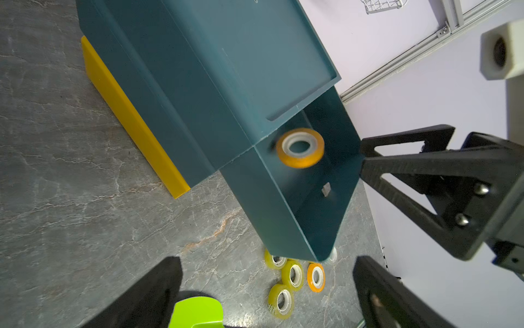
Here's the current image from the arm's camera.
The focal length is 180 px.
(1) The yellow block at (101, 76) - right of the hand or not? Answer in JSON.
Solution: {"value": false}
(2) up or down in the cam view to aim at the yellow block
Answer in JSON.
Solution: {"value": "up"}
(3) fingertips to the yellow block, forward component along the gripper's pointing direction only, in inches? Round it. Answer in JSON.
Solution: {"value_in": 7}
